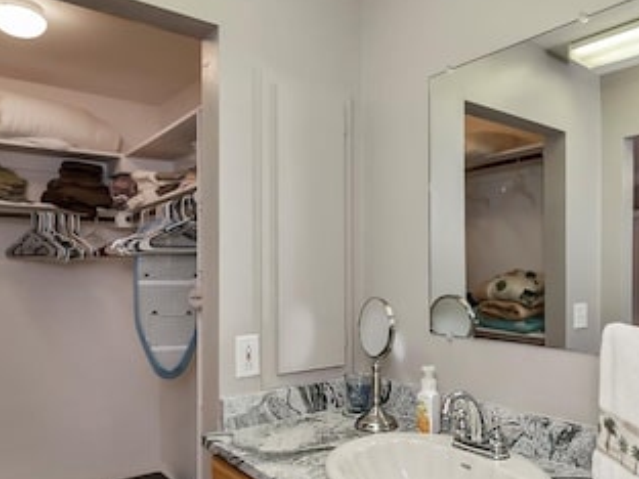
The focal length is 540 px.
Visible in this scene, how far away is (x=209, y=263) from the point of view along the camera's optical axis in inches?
64.1

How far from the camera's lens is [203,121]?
5.56 ft

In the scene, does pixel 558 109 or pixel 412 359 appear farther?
pixel 412 359

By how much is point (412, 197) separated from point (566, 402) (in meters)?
0.77

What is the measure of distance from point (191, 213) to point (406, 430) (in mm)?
1361

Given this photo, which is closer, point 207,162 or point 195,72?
point 207,162

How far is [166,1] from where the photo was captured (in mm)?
1558

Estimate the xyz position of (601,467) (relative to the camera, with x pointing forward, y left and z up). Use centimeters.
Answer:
(101, -57, -46)

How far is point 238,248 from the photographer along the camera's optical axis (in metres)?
1.60

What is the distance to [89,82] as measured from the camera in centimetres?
302

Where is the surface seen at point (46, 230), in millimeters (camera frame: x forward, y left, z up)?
(2717, 1316, 33)

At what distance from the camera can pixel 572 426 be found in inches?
47.6

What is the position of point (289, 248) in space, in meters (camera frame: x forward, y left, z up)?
(1.70, 0.09, -0.03)

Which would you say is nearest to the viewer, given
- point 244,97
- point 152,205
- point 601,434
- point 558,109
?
point 601,434

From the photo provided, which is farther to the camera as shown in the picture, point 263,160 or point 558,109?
point 263,160

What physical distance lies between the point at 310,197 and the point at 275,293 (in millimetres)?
331

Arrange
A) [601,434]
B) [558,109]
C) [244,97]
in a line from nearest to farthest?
[601,434]
[558,109]
[244,97]

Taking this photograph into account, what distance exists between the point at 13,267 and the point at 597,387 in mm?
2755

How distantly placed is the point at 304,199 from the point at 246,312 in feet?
1.32

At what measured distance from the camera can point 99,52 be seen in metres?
2.64

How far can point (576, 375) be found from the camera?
123 cm

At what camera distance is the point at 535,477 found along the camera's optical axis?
108 centimetres

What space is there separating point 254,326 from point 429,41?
1.03m
